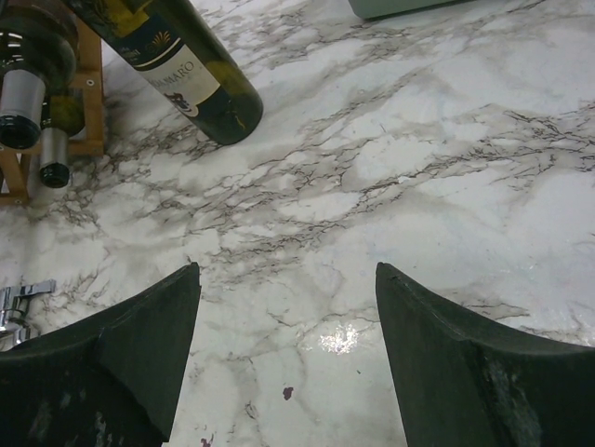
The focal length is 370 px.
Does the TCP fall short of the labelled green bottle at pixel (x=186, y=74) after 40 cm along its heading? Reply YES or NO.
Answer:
NO
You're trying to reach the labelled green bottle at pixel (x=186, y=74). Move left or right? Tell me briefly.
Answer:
Hmm, left.
